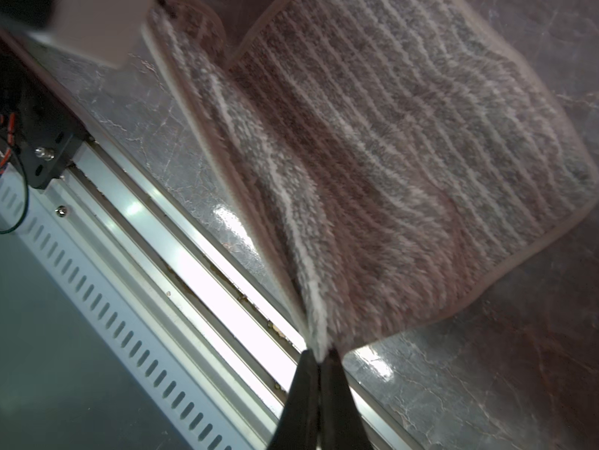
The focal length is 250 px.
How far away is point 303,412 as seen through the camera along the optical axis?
66 millimetres

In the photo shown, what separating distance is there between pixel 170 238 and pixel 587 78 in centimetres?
32.3

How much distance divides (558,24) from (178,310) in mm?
341

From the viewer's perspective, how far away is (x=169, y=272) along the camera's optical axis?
0.228 metres

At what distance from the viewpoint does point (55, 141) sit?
0.804 feet

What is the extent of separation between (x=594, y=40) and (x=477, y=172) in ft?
0.355

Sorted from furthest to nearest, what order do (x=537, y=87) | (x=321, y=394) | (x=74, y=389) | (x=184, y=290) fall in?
1. (x=74, y=389)
2. (x=184, y=290)
3. (x=537, y=87)
4. (x=321, y=394)

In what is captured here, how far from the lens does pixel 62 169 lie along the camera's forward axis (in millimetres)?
251

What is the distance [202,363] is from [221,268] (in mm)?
75

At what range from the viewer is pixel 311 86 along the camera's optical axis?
18.3cm

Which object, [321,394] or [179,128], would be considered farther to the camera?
[179,128]

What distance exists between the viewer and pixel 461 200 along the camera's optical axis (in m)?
0.163

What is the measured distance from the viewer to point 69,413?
0.806ft

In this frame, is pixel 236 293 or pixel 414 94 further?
pixel 236 293

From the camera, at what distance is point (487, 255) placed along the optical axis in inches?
6.38

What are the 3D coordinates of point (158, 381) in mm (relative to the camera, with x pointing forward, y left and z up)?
(225, 120, -125)

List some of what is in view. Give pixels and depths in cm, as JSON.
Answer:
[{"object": "dishcloth", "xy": [409, 128], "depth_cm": 16.6}]

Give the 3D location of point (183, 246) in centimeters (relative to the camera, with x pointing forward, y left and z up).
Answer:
(22.3, 9.8, -1.7)
